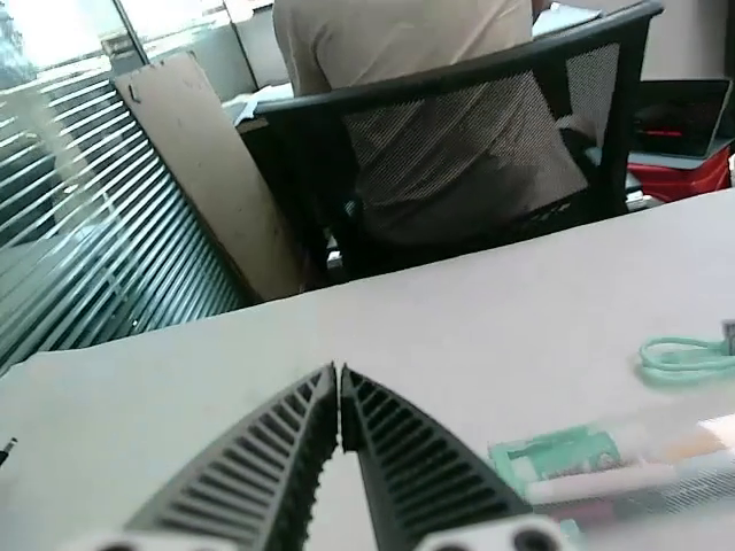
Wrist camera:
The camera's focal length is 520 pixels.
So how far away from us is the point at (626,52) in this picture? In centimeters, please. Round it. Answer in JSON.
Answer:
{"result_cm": 62}
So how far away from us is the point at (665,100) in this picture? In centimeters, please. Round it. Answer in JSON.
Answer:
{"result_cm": 134}
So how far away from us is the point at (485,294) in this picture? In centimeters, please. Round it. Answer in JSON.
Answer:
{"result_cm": 47}
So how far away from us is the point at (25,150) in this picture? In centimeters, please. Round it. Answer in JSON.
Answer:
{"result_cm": 84}
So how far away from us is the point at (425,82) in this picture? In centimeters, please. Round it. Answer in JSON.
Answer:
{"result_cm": 62}
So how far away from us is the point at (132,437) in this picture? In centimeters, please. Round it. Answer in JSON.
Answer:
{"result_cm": 47}
